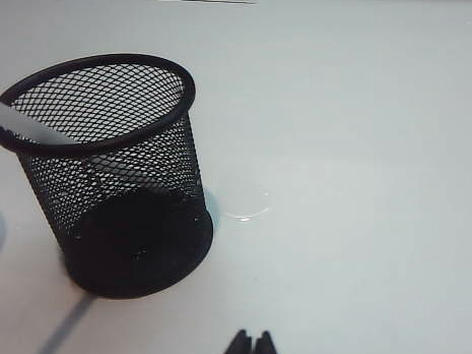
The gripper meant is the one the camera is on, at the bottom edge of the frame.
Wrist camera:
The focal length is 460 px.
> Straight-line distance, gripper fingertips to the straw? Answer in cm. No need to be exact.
13 centimetres
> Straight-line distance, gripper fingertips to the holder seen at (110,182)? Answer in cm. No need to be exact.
14 centimetres
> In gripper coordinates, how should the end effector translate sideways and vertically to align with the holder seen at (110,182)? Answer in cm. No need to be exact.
left by 8 centimetres / down by 3 centimetres
